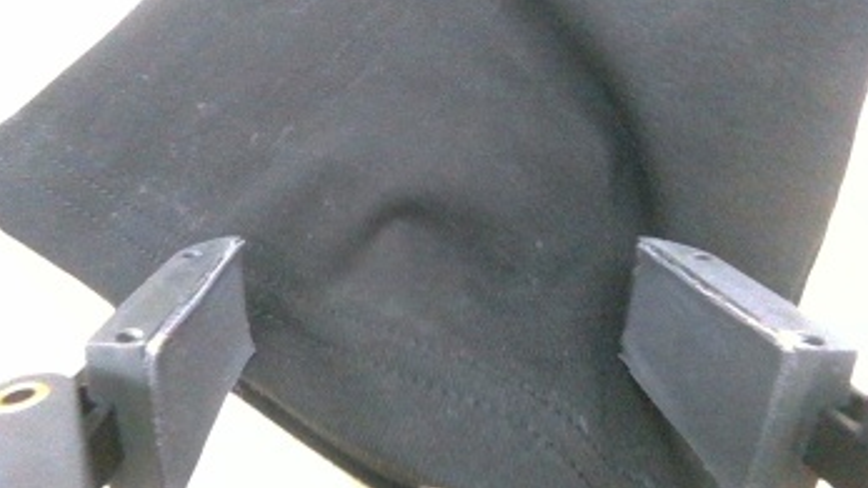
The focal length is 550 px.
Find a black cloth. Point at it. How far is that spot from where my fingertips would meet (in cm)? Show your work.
Where the fingertips would meet: at (427, 264), depth ≈ 11.2 cm
Black cloth: at (439, 108), depth ≈ 12.5 cm
Forward = object depth - fingertip depth = 12.5 - 11.2 = 1.3 cm
Right of the fingertips ≈ 0.4 cm
Down from the fingertips ≈ -3.5 cm
Distance = sqrt(forward^2 + right^2 + down^2) = sqrt(1.3^2 + 0.4^2 + (-3.5)^2) = 3.8 cm
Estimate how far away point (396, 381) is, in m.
0.096
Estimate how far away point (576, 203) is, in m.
0.114
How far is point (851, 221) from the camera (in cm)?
12.9
